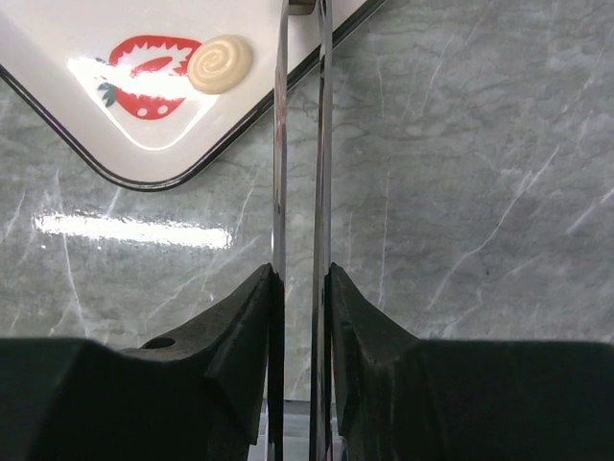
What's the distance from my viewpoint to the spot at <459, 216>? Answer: about 244 mm
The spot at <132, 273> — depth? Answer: about 247 mm
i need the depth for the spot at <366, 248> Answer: about 247 mm
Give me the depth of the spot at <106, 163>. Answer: about 215 mm
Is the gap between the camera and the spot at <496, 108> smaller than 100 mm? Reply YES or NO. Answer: NO
